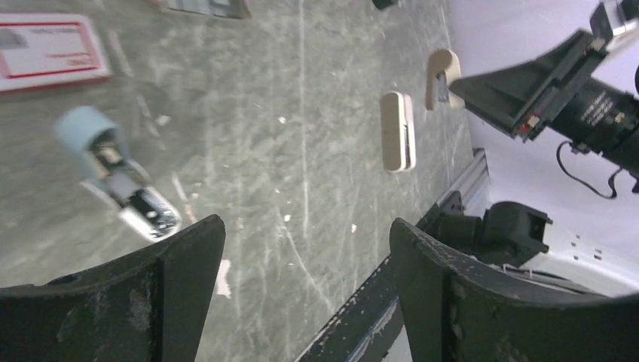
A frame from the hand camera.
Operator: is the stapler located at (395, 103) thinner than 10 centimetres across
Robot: yep
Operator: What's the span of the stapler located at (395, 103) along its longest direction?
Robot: approximately 10.3 centimetres
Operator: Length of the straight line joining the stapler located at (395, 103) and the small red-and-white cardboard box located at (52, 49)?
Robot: approximately 34.7 centimetres
